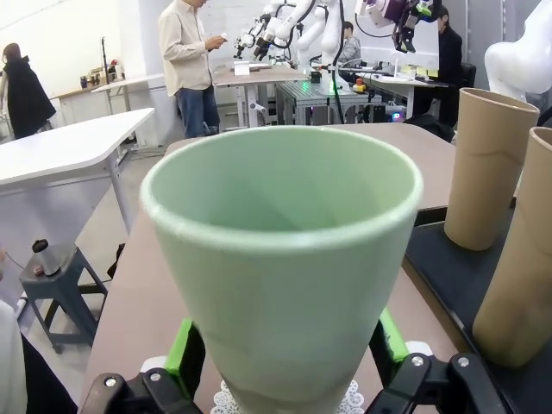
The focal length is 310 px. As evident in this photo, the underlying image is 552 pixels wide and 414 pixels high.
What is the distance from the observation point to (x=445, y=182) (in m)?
0.434

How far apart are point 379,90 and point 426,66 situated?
0.399 meters

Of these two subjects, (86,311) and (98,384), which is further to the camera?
(86,311)

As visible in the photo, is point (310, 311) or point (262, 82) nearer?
point (310, 311)

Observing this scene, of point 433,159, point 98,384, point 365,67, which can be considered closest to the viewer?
point 98,384

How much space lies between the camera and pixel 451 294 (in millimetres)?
238

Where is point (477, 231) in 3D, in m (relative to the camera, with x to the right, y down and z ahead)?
(0.209, 0.024, 0.274)

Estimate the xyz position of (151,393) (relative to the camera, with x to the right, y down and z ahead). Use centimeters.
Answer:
(-3.9, 5.9, 8.2)

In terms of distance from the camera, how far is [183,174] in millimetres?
109

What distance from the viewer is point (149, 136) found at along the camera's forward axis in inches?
136.33

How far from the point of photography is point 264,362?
3.25 inches

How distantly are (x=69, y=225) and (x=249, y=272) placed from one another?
2537 millimetres

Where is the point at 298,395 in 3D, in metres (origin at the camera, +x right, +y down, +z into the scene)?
(0.008, 0.066, 0.096)

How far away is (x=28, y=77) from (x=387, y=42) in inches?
140.15

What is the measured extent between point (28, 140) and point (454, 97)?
113.99 inches

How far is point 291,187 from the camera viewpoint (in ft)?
0.438

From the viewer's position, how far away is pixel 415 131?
2.168 ft

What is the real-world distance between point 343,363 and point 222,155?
3.46 inches

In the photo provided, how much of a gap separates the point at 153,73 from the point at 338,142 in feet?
12.406

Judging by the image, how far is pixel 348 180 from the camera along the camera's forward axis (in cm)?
12.0

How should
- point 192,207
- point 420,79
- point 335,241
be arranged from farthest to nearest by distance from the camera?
1. point 420,79
2. point 192,207
3. point 335,241

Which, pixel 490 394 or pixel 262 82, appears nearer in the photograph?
pixel 490 394

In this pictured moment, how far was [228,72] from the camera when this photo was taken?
2.143 metres
